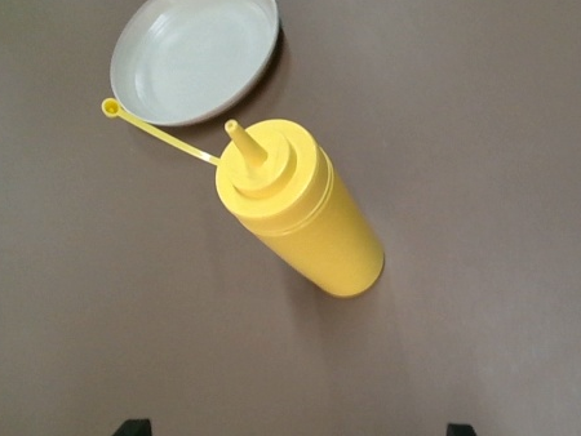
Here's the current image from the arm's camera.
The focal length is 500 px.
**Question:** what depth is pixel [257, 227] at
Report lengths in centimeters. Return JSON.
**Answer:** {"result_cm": 28.1}

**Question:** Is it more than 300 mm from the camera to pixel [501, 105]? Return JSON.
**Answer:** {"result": true}

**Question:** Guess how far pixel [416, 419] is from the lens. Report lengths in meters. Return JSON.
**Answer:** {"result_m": 0.345}

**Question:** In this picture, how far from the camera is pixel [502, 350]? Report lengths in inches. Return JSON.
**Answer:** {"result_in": 13.4}

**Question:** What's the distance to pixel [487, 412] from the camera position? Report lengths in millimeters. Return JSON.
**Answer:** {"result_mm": 329}

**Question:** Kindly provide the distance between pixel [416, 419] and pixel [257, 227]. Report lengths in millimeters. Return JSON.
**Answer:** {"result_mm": 188}

